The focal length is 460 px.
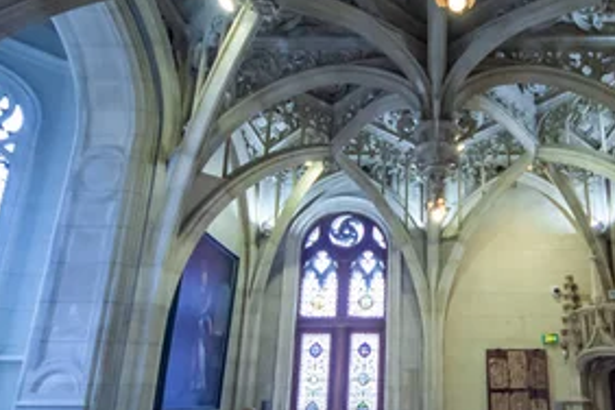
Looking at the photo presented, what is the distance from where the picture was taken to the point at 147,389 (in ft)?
13.9

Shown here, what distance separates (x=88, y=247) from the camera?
4511 mm

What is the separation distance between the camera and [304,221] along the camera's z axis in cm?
801

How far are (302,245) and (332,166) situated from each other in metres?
1.61

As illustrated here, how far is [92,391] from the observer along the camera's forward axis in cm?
404

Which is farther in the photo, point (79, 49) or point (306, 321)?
point (306, 321)

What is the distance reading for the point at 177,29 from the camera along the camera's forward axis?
16.4ft

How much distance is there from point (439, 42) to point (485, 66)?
741 mm

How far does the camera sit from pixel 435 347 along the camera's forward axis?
253 inches

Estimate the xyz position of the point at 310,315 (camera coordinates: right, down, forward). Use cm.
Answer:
(16, 188, 762)

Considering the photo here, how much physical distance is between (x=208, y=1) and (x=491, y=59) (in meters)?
2.74

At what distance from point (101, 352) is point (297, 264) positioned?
158 inches

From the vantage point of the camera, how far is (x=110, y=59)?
15.5ft

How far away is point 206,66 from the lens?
479 cm

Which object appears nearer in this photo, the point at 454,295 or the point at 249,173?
the point at 249,173

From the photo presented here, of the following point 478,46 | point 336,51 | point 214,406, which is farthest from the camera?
point 214,406

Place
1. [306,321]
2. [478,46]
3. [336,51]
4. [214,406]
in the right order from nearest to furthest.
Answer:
[478,46] → [336,51] → [214,406] → [306,321]

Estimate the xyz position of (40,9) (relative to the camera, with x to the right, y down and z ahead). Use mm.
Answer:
(-1326, -990, 3061)

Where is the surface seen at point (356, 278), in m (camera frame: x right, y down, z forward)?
(0.93, 1.29, 7.72)

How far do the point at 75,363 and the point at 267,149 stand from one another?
9.80ft

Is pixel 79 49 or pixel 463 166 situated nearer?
pixel 79 49

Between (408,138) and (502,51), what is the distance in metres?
1.90

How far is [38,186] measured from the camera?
584cm
